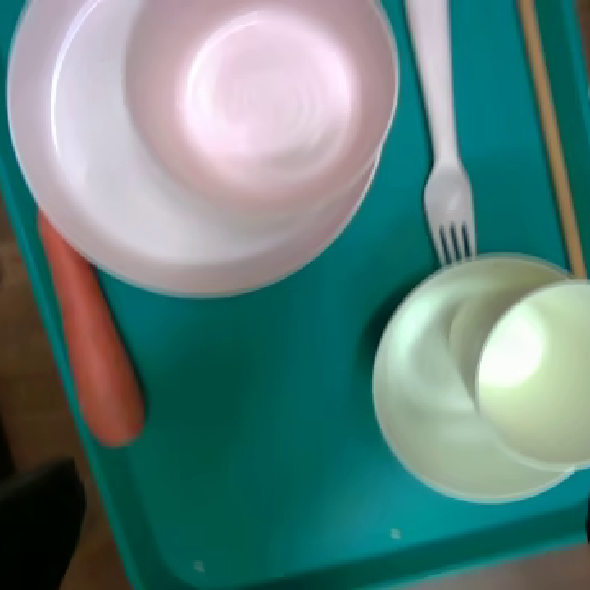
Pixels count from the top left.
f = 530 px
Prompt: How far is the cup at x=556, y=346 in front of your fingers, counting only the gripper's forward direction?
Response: roughly 16.9 cm

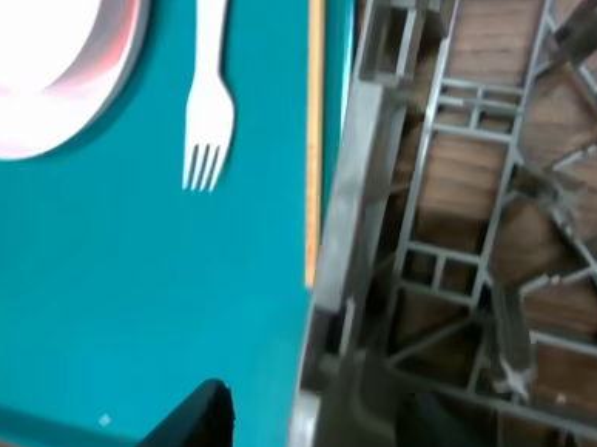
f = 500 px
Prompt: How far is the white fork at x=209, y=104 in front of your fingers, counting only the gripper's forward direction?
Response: roughly 18.2 cm

